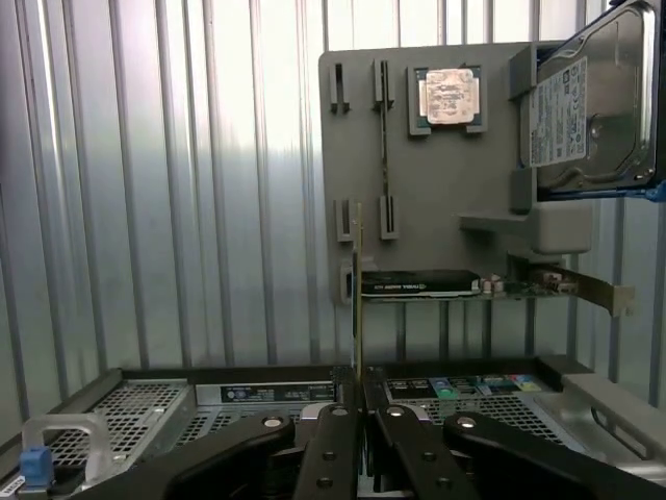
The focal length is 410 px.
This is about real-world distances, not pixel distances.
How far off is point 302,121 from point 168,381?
261 millimetres

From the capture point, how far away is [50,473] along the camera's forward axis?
0.222 metres

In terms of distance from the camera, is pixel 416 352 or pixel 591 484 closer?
pixel 591 484

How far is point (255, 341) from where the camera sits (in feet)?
1.229

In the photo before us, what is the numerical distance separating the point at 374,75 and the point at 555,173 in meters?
0.159

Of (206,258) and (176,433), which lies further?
(206,258)

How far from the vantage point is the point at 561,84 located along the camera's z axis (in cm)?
27.7

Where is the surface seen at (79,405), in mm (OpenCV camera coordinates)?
(-189, 113, 304)

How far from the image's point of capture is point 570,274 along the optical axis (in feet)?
0.963

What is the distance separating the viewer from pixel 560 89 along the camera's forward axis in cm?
27.8

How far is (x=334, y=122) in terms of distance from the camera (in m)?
0.348

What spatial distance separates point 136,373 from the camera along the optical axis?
0.370m

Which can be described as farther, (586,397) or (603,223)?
(603,223)

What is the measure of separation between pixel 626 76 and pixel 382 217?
182 millimetres

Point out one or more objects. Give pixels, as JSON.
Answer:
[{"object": "ram", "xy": [359, 292]}]

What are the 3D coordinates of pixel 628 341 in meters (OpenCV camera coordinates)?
(0.275, 0.080, 0.377)

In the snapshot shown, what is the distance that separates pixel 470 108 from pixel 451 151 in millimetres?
37

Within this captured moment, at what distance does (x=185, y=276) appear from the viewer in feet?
1.209
